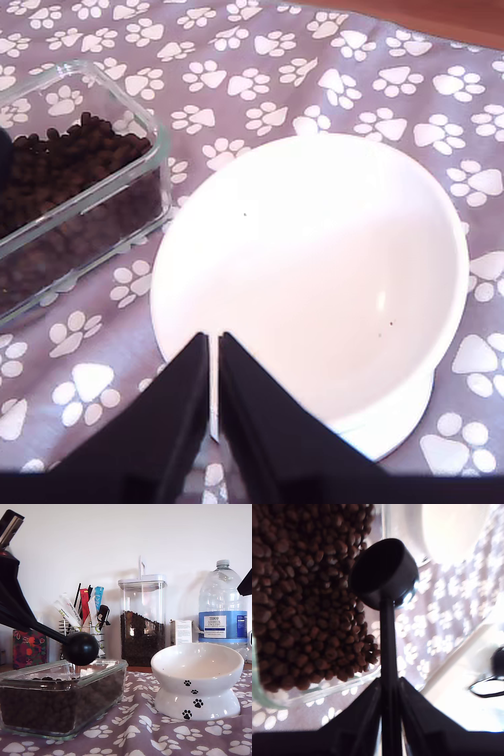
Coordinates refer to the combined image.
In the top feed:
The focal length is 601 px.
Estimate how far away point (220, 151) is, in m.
0.40
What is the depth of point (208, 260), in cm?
28.7
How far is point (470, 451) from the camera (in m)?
0.26
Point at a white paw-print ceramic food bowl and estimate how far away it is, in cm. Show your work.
Location: (315, 263)
Edge pixels: (181, 207), (452, 337)
Size in the image = √((452 - 181)² + (337 - 207)²) = 301 px
Real size ≈ 13.0 cm
Distance = focal length × real size / size in the image = 601 × 13.0 / 301 = 26.0 cm
